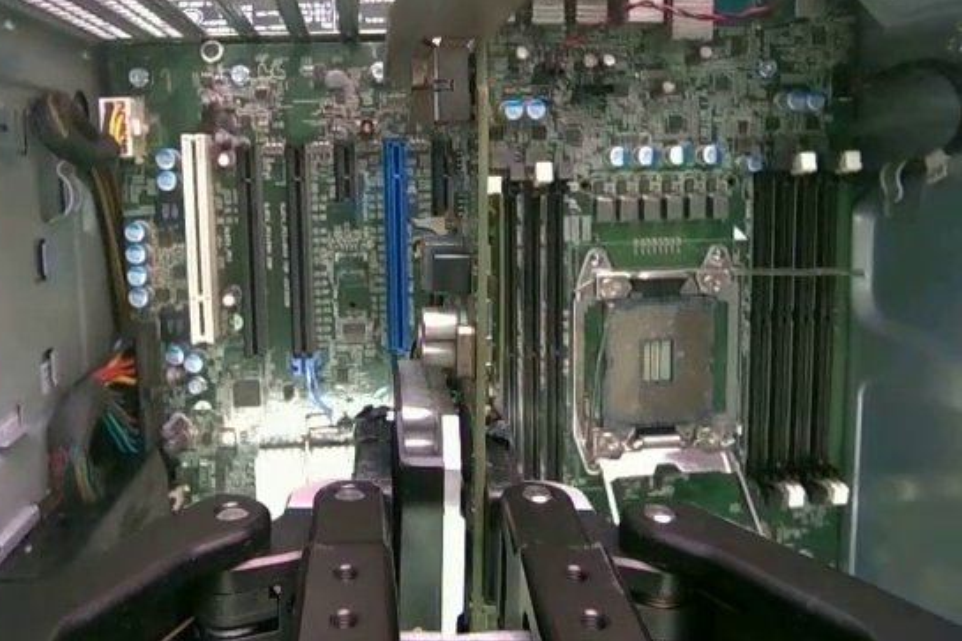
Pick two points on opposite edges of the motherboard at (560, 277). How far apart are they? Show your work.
Physical size ≈ 31.2 cm
Edge pixels: (127, 277), (841, 277)
Apparent size = 841 − 127 = 714 px
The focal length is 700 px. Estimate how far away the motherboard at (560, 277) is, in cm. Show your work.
Depth = focal length × physical size / apparent size = 700 × 31.2 / 714 = 30.6 cm
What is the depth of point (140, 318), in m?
0.294
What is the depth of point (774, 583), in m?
0.084
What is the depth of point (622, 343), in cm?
30.8
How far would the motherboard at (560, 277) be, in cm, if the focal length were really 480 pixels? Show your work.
Depth = focal length × physical size / apparent size = 480 × 31.2 / 714 = 21.0 cm
